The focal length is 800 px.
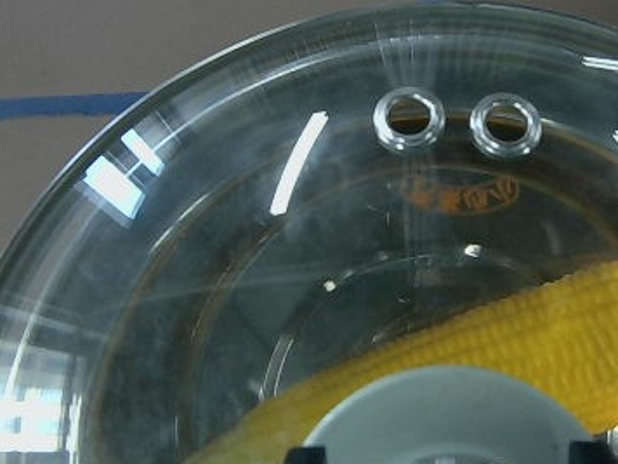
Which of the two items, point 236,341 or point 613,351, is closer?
point 613,351

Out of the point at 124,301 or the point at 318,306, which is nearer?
the point at 124,301

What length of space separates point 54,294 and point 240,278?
65mm

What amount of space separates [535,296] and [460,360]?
0.102ft

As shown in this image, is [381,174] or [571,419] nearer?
[571,419]

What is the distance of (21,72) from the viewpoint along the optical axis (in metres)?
0.372

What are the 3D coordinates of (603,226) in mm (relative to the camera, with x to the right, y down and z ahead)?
(97, -2, 258)

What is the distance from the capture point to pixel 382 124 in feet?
0.810

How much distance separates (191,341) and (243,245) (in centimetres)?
3.6

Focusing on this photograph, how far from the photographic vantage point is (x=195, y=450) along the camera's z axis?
10.81 inches

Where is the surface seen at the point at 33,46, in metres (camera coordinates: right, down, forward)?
(-0.123, -0.084, 0.371)

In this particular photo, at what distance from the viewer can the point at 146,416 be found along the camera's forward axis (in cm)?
26.5

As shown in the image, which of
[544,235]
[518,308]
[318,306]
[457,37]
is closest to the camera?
[457,37]

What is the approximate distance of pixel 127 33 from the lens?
14.37 inches

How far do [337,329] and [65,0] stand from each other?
200 mm

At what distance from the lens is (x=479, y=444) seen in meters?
0.165

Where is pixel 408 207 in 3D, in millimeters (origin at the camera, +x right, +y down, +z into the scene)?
(35, -8, 276)

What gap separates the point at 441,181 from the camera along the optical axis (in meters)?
0.266

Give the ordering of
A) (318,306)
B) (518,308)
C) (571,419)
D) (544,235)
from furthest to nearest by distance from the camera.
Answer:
(318,306)
(544,235)
(518,308)
(571,419)

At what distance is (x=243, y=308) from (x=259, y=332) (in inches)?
0.44

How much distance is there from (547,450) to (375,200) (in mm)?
127

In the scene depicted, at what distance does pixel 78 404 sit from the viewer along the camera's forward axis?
0.246 m

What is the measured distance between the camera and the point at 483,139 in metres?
0.248
